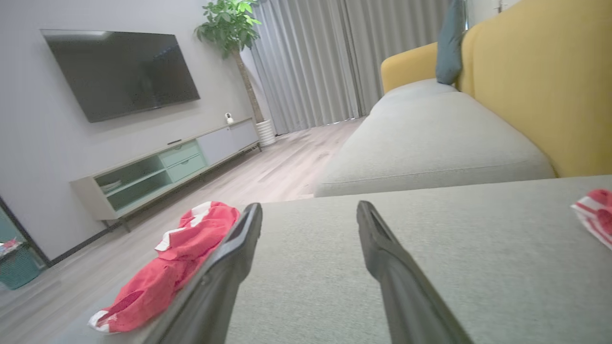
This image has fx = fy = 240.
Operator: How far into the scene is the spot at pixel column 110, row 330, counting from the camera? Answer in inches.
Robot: Approximately 10.7 in
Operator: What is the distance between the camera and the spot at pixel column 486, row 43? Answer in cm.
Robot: Approximately 92.1 cm
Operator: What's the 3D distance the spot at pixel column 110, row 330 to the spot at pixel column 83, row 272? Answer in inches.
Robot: Approximately 64.8 in
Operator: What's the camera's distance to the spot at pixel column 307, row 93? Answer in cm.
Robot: Approximately 382.8 cm
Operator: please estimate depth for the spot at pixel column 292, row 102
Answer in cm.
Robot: Approximately 399.1 cm
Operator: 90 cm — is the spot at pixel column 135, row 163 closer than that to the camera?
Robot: No
